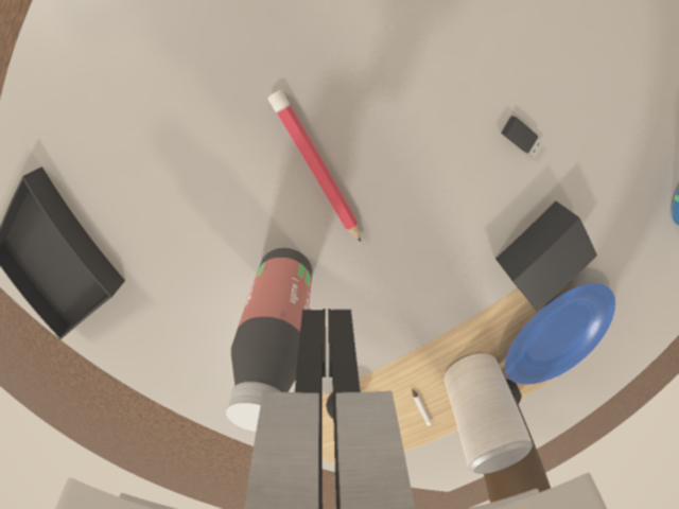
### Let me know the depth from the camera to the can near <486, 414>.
about 247 mm

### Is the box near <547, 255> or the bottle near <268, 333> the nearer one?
the bottle

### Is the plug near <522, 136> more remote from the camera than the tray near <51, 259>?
no

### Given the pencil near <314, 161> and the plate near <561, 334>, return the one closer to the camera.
the pencil

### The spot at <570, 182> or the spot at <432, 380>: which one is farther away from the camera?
the spot at <432, 380>

